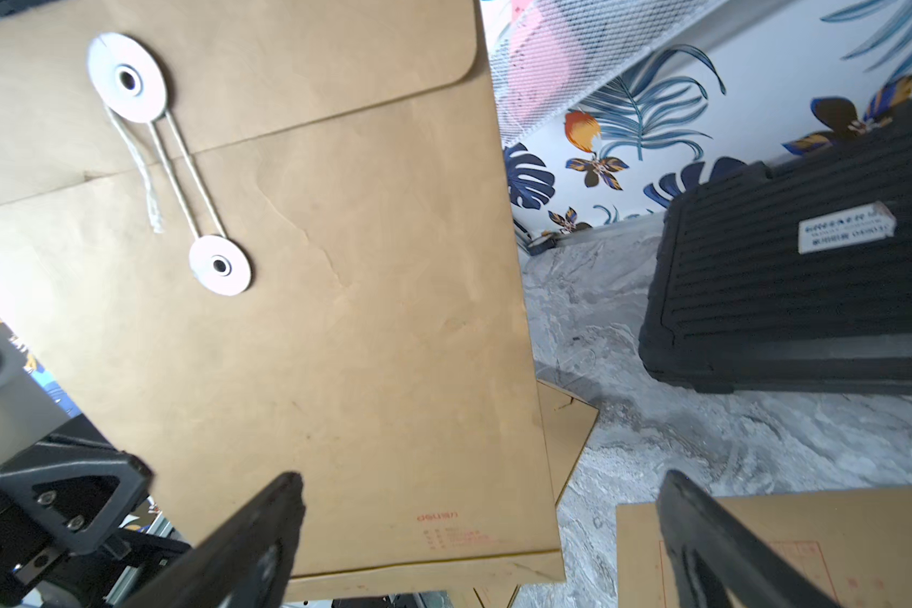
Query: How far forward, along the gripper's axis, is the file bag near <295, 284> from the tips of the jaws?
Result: 9.4 cm
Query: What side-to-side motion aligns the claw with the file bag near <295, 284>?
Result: Left: 9.2 cm
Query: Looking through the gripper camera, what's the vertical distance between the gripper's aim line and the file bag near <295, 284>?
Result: Up: 1.1 cm
